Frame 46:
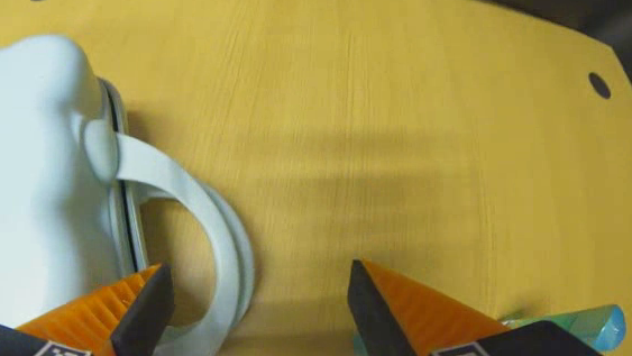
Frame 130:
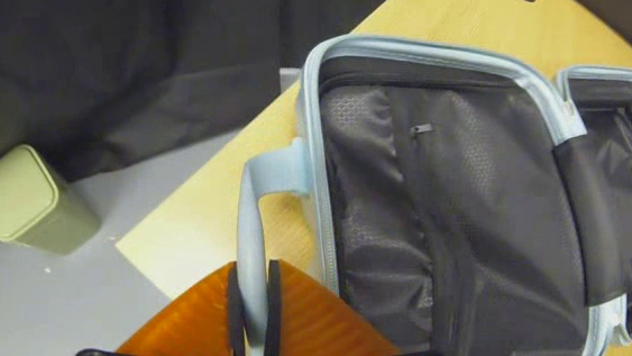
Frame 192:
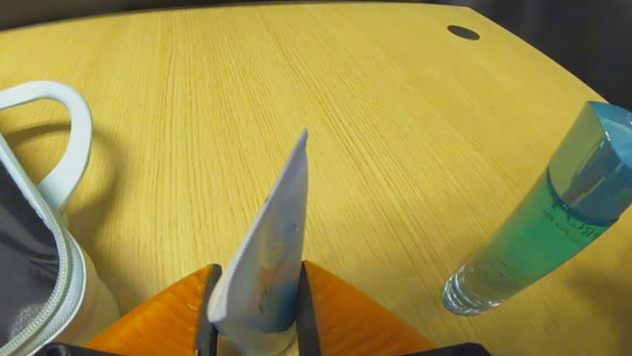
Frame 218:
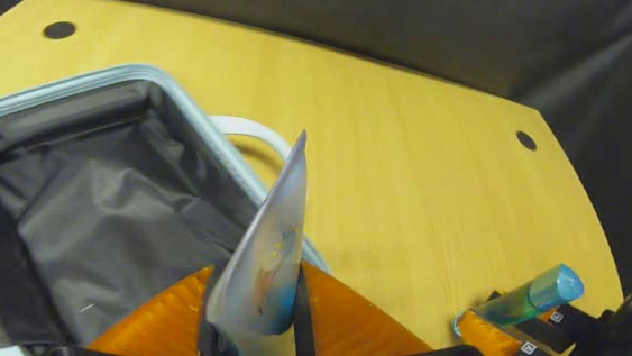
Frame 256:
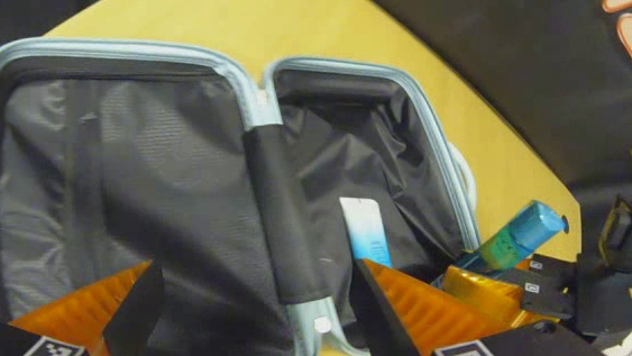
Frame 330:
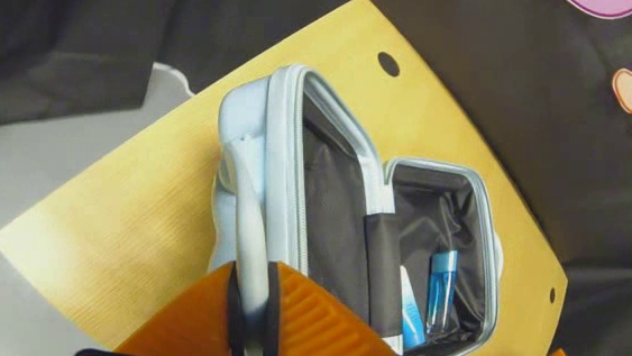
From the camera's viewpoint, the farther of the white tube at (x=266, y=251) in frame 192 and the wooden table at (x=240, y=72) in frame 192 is the wooden table.
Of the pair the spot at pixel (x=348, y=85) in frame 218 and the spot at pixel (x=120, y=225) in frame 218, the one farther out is the spot at pixel (x=348, y=85) in frame 218.
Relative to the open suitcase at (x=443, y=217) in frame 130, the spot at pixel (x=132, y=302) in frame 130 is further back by 24 in.
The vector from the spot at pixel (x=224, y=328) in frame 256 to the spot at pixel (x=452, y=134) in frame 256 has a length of 20 in.
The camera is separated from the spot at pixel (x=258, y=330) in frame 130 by 4 in.
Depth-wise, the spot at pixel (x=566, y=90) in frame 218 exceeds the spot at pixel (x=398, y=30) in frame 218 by 5 in.
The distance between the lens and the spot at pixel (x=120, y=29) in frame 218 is 18 in.
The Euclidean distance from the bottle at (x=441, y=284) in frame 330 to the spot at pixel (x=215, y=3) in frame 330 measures 34 in.
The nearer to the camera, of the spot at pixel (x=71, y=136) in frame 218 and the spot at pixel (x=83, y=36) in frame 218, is the spot at pixel (x=71, y=136) in frame 218.
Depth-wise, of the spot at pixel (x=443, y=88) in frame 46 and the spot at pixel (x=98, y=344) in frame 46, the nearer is the spot at pixel (x=98, y=344) in frame 46.
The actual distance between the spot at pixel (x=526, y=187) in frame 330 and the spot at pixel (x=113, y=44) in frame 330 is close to 43 in.
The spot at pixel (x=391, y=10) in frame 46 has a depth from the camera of 15 in.
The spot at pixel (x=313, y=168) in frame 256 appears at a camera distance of 15 in.
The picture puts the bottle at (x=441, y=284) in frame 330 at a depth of 19 in.
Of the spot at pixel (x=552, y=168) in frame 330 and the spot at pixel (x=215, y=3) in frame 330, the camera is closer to the spot at pixel (x=552, y=168) in frame 330.
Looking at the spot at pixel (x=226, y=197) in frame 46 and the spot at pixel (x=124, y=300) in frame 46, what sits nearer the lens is the spot at pixel (x=124, y=300) in frame 46.
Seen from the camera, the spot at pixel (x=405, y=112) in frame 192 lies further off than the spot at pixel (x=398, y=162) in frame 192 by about 2 in.
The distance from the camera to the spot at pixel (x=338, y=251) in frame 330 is 13 in.
